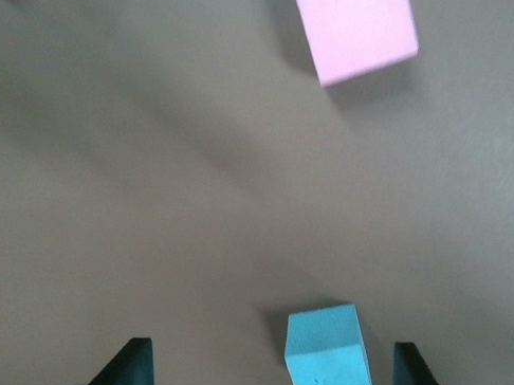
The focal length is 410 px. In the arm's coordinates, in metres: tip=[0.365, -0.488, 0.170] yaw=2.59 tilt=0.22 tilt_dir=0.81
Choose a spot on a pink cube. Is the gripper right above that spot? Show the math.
Pink cube: pixel (355, 12)
Going straight down, the gripper lands at: (296, 220)
Gap right in the picture ≈ 0.041 m
Gap up in the picture ≈ 0.144 m
Picture right, in the arm's axes = (cos(yaw), sin(yaw)) = (cos(2.59), sin(2.59)) = (-0.852, 0.524)
Picture up, in the arm's axes = (-sin(yaw), cos(yaw)) = (-0.524, -0.852)
Move = gap right × picture right + gap up × picture up = 0.041 × (-0.852, 0.524) + 0.144 × (-0.524, -0.852) = (-0.110, -0.101) m
New position = tip + move = (0.365, -0.488) + (-0.110, -0.101) = (0.255, -0.589) m
Length of the move = √((-0.110)² + (-0.101)²) = 0.149 m
Lined up (within 0.02 m)? 0.149 ≥ 0.02, so no
